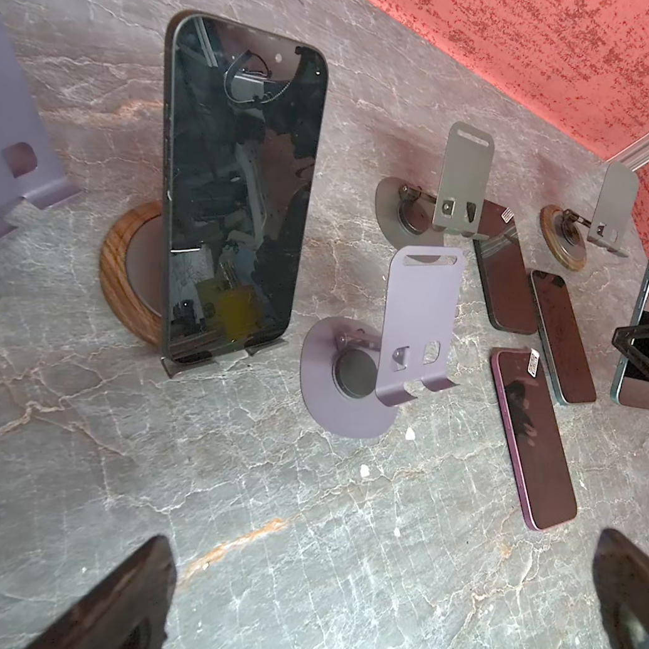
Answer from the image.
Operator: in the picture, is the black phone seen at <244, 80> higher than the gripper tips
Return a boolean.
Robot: true
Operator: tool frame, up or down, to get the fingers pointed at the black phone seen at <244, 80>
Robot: up
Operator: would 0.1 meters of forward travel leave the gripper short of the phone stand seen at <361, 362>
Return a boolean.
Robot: true
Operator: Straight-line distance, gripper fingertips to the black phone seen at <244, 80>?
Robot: 17.0 centimeters
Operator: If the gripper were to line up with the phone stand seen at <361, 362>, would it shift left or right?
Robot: left
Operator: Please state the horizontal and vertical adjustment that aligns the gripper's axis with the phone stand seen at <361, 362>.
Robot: 1.3 centimeters to the left, then 7.8 centimeters down
